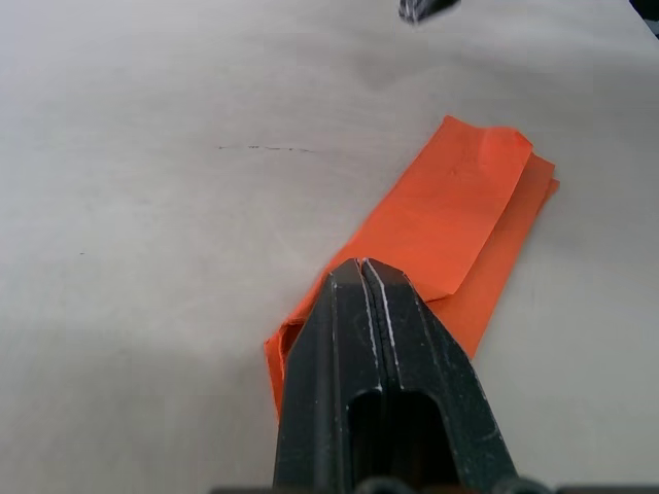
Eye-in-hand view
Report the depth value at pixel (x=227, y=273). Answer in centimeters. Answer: 9.7 centimeters
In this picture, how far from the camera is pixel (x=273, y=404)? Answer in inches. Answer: 3.2 inches
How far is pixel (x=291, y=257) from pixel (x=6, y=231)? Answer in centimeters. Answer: 7.0 centimeters
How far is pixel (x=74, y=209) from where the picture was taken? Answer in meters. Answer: 0.103 meters
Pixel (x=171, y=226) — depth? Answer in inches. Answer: 4.1 inches
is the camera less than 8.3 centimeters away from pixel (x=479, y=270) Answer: no
